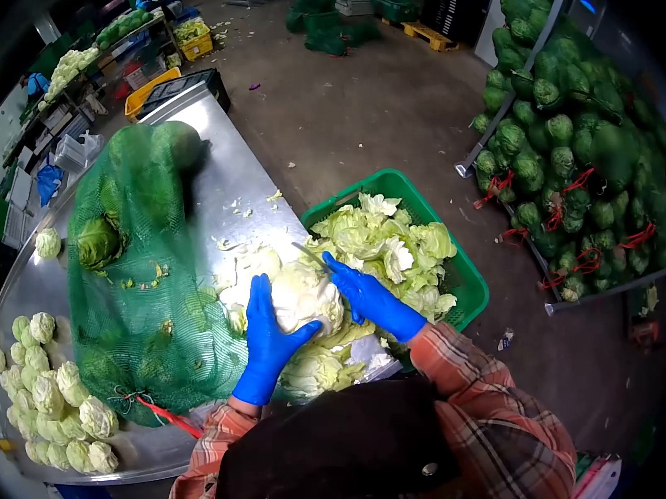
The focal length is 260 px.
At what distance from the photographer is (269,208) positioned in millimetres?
583

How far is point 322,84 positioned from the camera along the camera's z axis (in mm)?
1791

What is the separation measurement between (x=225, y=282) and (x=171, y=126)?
416 millimetres

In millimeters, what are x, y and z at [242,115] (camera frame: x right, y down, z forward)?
(-673, -1028, 1679)

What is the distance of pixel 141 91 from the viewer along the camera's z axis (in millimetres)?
1495

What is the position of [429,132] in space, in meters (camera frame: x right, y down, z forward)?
(0.708, -0.843, 1.634)

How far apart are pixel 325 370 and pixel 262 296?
0.20 meters

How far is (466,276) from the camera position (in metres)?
0.75

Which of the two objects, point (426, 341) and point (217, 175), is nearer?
point (426, 341)

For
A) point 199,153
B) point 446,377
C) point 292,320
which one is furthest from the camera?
point 199,153

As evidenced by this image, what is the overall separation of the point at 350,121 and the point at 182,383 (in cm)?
174.9

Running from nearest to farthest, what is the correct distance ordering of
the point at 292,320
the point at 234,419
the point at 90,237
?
the point at 234,419 < the point at 292,320 < the point at 90,237

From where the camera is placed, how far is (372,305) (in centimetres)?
36.3

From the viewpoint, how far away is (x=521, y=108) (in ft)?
2.53

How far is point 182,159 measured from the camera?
0.54 metres

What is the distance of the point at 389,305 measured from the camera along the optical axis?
368 mm

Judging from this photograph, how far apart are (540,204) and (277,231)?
52.31 inches

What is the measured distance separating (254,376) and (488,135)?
5.055 feet

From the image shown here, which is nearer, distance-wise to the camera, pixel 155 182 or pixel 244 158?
pixel 155 182

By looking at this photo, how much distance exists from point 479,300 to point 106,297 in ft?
3.68

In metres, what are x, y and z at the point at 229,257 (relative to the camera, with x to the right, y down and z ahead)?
(-0.231, 0.018, 0.544)

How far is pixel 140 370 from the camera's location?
1.124 ft

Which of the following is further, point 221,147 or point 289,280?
point 221,147
